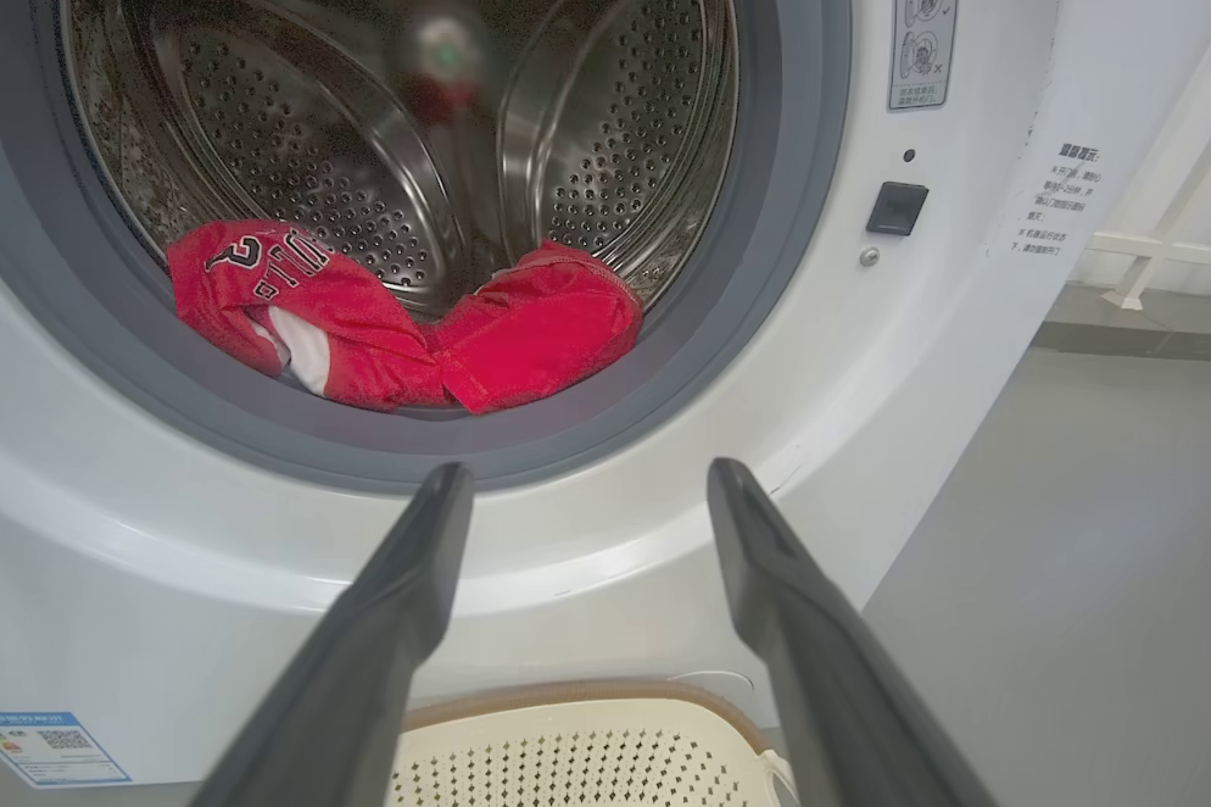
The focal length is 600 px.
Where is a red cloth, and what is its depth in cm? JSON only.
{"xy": [546, 324], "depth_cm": 32.1}
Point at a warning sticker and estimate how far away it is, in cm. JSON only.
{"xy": [925, 60], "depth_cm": 21.4}
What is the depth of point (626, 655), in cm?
39.4
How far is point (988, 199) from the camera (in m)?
0.24
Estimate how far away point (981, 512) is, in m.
0.77
